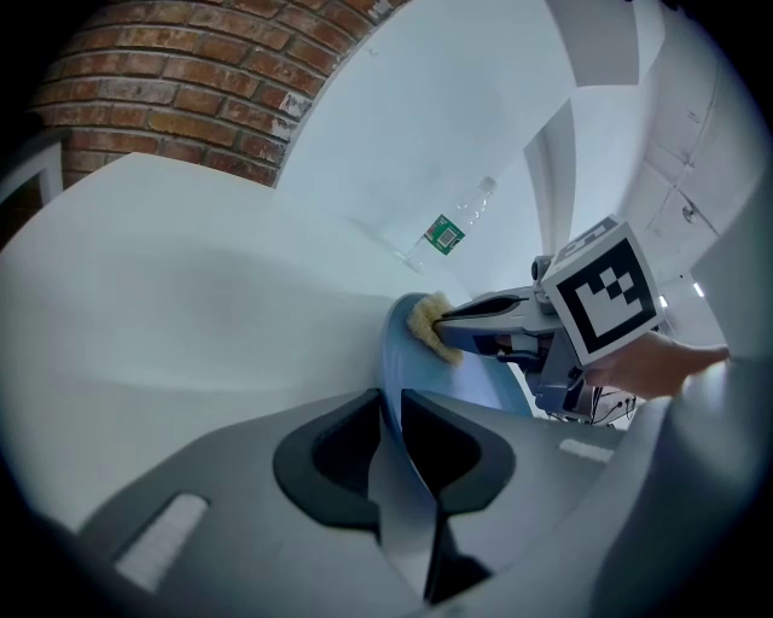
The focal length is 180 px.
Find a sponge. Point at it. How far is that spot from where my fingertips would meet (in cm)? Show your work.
Where the fingertips would meet: pixel (400, 391), depth ≈ 11.0 cm
Sponge: pixel (426, 324), depth ≈ 19.5 cm
Ahead = object depth - fingertip depth = 19.5 - 11.0 = 8.5 cm
Right of the fingertips ≈ 3.5 cm
Down from the fingertips ≈ -3.5 cm
Distance = sqrt(ahead^2 + right^2 + down^2) = sqrt(8.5^2 + 3.5^2 + (-3.5)^2) = 9.8 cm
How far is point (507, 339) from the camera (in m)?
0.135
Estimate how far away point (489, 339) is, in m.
0.149
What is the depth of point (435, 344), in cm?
19.5
